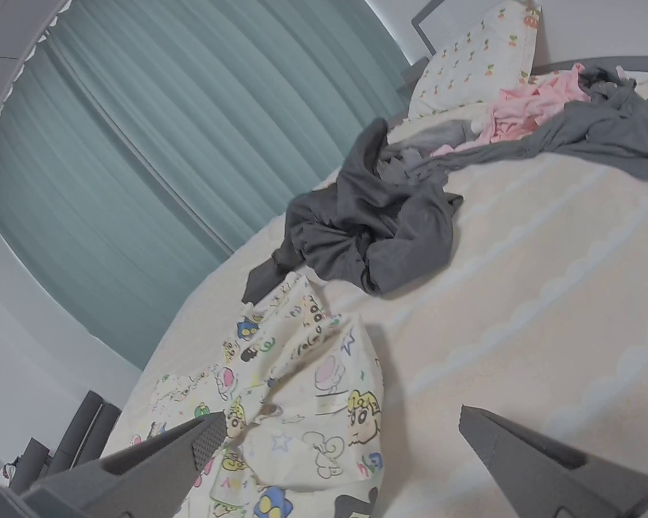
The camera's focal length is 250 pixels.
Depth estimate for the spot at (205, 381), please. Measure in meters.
I'd say 0.369 m.
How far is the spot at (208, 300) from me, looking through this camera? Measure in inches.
Roughly 36.4 in.
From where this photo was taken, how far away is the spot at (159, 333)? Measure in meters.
I'd estimate 1.897 m.
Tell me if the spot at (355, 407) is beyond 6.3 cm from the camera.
yes
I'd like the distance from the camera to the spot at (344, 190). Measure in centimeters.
I'd estimate 32.8 cm.
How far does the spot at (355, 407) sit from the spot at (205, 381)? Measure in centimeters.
Straight line: 33.2 cm.
